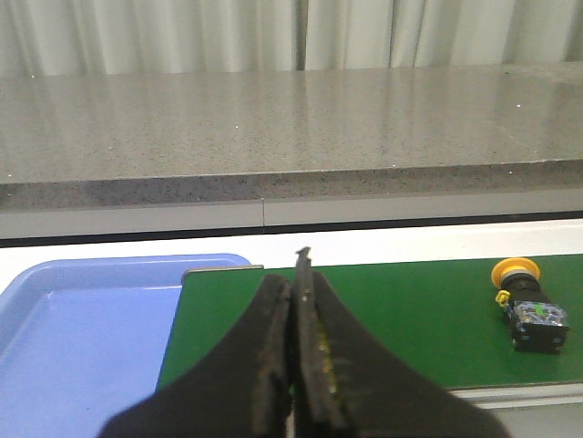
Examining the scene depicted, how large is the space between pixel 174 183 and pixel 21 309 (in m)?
0.216

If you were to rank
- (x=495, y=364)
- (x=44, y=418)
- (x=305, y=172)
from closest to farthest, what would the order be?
(x=495, y=364) → (x=44, y=418) → (x=305, y=172)

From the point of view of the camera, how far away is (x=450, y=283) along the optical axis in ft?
1.351

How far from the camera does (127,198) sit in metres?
0.584

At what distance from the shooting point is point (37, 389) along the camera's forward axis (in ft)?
1.309

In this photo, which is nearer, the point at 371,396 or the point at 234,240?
the point at 371,396

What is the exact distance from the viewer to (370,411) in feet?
0.201

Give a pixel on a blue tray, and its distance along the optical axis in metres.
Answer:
(83,338), 0.452 metres

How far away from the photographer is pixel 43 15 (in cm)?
103.2

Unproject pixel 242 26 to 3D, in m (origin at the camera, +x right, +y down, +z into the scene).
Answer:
(-0.120, -0.417, 1.085)

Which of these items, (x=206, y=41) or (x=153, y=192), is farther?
(x=206, y=41)

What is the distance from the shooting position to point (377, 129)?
0.734 m

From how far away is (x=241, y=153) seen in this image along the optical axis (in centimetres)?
64.4

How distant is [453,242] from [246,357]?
1.862ft

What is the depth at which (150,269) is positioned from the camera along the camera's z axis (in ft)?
1.685

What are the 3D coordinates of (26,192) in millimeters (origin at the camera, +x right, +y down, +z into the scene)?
(-336, -7, 571)

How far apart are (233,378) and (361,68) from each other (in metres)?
1.150

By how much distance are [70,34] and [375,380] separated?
1.232 m
